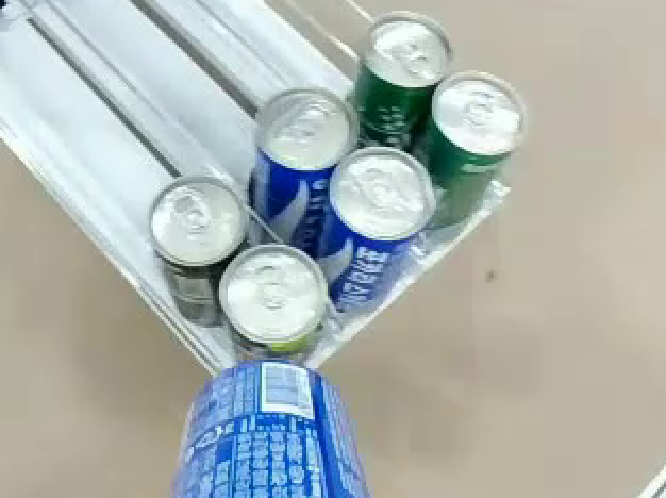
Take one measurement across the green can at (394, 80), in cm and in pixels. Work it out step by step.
True size ≈ 4.0 cm
Edge pixels: (361, 70), (432, 92)
Size in pixels = √((432 - 361)² + (92 - 70)²) = 74 px
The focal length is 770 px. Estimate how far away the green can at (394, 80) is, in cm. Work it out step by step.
Distance = focal length × true size / size in pixels = 770 × 4.0 / 74 = 41.6 cm
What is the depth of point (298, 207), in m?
0.418
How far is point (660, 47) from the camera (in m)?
0.568
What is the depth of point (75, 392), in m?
0.491
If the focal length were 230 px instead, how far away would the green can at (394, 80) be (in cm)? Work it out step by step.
Distance = focal length × true size / size in pixels = 230 × 4.0 / 74 = 12.4 cm
